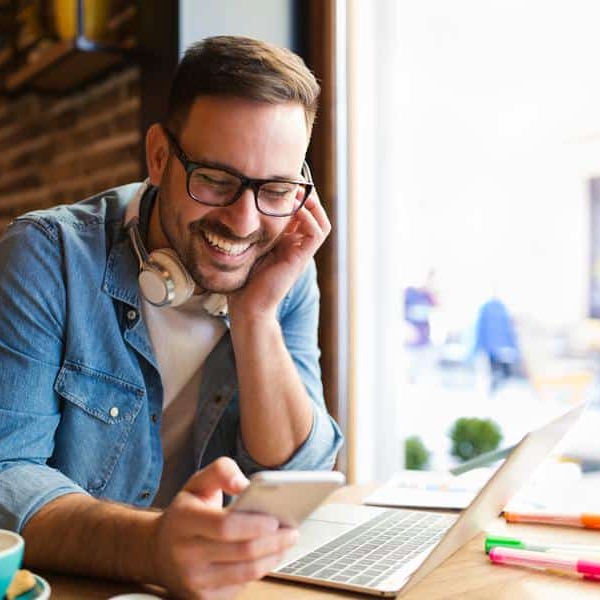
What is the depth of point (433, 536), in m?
0.989
